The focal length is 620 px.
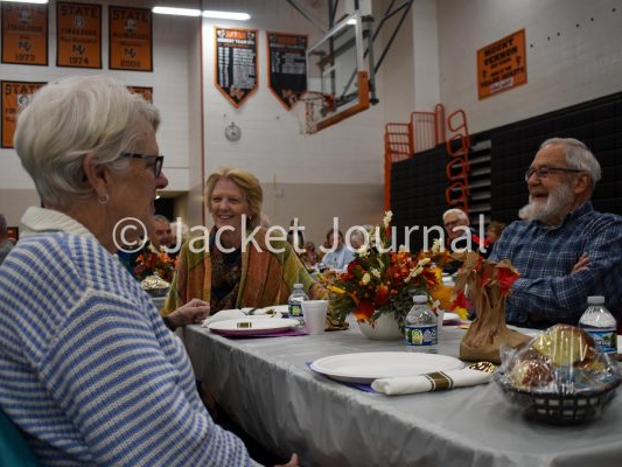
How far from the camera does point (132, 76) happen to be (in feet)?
35.8

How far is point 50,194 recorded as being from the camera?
1.08m

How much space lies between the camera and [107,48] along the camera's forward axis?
10727 mm

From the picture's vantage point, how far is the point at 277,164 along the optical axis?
10.9 meters

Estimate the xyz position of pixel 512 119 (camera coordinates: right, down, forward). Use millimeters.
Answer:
(2902, -1637, 8983)

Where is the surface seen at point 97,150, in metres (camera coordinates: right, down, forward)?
(-0.36, -0.14, 1.05)

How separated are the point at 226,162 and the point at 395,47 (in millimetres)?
3757

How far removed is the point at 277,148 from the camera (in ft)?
35.9

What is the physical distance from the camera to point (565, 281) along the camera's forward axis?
223 cm

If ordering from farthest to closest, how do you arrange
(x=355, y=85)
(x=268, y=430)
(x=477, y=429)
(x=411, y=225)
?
(x=411, y=225) → (x=355, y=85) → (x=268, y=430) → (x=477, y=429)

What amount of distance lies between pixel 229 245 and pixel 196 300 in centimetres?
55

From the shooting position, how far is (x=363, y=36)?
8154mm

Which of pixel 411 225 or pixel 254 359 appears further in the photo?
pixel 411 225

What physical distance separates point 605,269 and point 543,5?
7.30 m

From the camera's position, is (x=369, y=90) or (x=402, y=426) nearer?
(x=402, y=426)

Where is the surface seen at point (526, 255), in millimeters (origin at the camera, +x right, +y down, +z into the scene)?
(910, 91, 2634)

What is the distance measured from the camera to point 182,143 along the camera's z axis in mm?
11249

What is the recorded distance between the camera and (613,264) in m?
2.29

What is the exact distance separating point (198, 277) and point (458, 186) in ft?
23.7

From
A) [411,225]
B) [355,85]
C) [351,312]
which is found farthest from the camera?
[411,225]

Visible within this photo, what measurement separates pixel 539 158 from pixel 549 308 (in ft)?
2.55

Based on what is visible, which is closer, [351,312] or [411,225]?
[351,312]

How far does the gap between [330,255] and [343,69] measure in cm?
257
